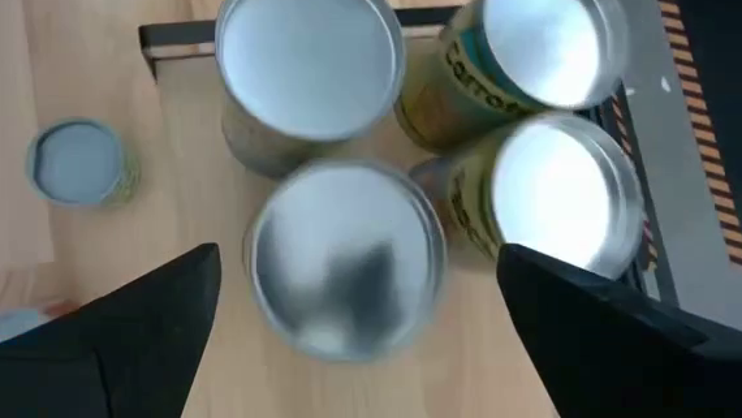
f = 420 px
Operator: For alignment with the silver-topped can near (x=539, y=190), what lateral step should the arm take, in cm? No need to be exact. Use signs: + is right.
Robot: +7
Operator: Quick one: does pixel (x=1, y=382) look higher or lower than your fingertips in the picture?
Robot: lower
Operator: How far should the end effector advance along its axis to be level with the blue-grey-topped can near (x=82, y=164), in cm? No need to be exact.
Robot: 19
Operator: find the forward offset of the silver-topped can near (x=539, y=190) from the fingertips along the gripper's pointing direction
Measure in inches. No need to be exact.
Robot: 2
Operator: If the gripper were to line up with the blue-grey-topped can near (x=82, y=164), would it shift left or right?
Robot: left
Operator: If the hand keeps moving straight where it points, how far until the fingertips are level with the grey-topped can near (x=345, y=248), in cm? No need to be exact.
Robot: 4
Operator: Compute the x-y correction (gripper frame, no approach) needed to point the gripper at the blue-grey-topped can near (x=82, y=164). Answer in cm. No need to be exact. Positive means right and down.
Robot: (-19, +4)
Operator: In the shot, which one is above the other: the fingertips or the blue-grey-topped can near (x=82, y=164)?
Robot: the blue-grey-topped can near (x=82, y=164)
